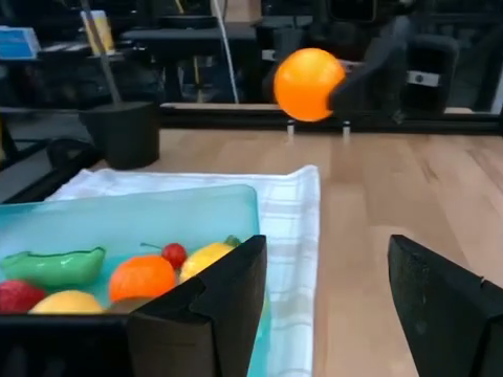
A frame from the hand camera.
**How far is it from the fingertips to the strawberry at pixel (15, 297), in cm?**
Something like 29.6 cm.

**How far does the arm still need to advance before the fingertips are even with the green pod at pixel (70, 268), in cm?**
Estimated 15.8 cm.

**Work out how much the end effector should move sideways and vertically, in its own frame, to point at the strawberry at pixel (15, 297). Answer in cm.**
Shift 23.9 cm left and 11.7 cm down.

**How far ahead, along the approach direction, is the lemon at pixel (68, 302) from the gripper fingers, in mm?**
About 106 mm.

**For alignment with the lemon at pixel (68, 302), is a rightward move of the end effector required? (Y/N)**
N

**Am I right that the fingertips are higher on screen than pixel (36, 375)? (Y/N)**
Y.

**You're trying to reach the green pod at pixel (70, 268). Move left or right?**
Left, judging by the image.

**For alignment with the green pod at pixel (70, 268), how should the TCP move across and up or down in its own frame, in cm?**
It's 21.2 cm left and 10.9 cm down.

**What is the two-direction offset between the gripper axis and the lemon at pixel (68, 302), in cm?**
The gripper should go 17.9 cm left and 10.4 cm down.

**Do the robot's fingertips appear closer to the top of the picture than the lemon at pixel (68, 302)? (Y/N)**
Y.

